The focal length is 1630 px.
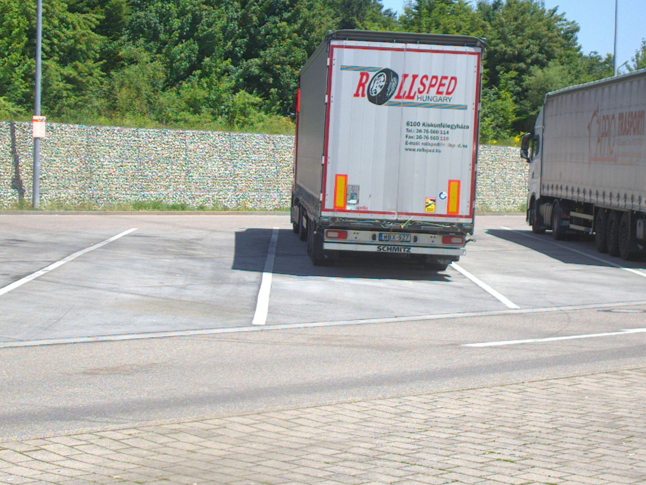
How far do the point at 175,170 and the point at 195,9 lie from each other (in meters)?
7.64

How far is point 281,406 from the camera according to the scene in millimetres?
11409

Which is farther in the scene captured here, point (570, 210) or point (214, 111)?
point (214, 111)

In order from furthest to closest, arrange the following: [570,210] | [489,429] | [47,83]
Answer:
[47,83], [570,210], [489,429]

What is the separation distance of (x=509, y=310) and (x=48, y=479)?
14927 millimetres

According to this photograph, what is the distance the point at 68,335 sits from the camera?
17.1m

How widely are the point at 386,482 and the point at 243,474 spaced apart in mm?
701

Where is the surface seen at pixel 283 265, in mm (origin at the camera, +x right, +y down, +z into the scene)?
(-697, 400, 28947)

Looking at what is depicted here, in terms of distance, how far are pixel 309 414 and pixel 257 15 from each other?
4997 centimetres

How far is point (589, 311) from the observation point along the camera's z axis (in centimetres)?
2241

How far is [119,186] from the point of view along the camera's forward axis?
50514mm

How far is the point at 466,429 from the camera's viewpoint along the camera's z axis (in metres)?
9.71

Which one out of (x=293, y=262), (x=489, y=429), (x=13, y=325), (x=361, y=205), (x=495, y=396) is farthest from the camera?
(x=293, y=262)

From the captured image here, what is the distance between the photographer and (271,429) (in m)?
9.50

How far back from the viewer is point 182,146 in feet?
173

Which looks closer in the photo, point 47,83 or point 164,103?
point 47,83

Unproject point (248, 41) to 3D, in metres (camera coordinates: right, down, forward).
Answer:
(-2.70, -7.21, 58.74)

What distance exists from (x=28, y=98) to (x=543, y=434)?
4323 centimetres

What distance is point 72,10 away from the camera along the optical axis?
5224 centimetres

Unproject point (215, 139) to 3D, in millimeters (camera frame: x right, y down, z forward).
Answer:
(-3537, -3359, 53703)

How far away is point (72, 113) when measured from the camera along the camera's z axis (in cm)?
5185

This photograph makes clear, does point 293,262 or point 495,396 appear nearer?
point 495,396

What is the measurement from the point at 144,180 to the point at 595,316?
31489 mm
